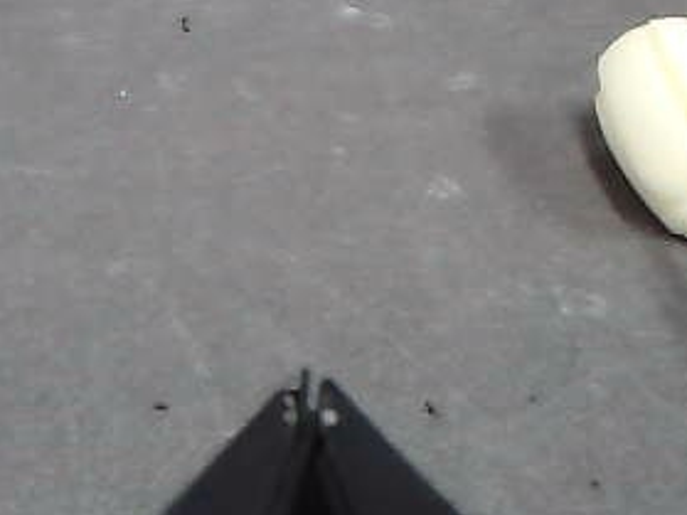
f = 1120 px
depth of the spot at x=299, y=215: 38 centimeters
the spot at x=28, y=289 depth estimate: 34 centimeters
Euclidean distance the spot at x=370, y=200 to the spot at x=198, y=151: 7 centimeters
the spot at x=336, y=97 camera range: 44 centimeters
